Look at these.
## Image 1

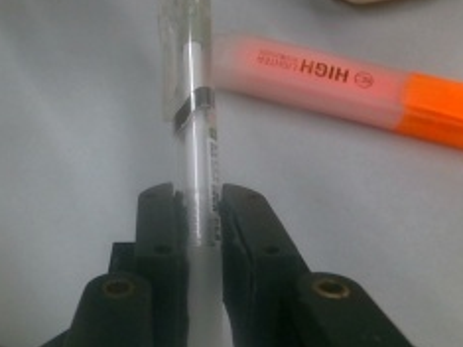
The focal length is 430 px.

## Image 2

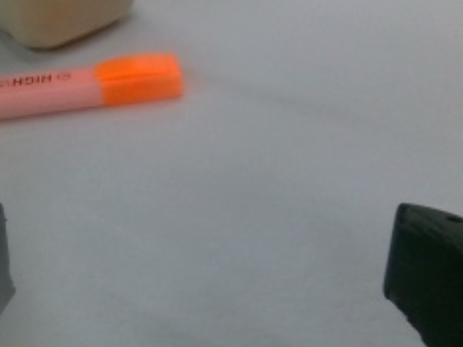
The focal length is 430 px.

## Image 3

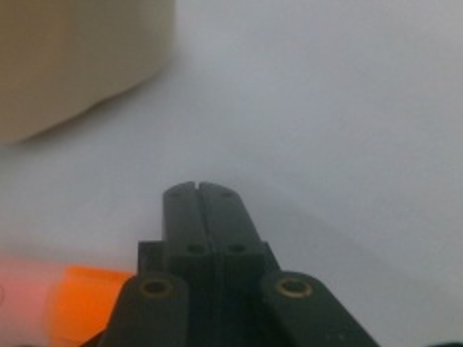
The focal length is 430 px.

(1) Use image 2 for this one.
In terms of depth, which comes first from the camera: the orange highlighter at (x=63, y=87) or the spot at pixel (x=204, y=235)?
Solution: the spot at pixel (x=204, y=235)
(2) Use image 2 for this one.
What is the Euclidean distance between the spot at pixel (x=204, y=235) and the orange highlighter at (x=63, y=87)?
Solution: 0.100 m
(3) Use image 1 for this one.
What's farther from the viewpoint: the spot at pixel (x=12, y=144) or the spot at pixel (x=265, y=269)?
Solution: the spot at pixel (x=12, y=144)
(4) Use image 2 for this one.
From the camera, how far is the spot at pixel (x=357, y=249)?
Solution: 0.157 m
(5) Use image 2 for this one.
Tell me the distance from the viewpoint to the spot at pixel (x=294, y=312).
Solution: 0.139 m
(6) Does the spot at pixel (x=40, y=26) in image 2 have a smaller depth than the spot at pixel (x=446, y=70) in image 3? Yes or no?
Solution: no
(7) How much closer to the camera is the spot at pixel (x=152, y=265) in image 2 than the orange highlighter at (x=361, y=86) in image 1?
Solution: 0.034 m
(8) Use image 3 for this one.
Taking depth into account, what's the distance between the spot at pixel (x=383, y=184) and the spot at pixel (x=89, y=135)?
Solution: 0.090 m
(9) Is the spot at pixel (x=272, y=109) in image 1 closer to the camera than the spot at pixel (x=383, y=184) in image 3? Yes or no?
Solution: no
